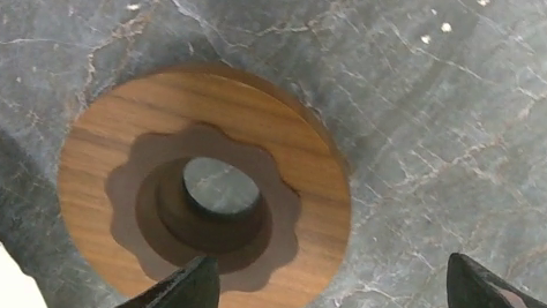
1. Sighting down the gripper, is the round wooden collar @ column 187, row 113 within 3 centimetres of that line? Return a boolean.
False
2. Is the round wooden collar @ column 187, row 113 beyond where the jaws end up after a 8 centimetres advance along their pointing direction? Return a boolean.
False
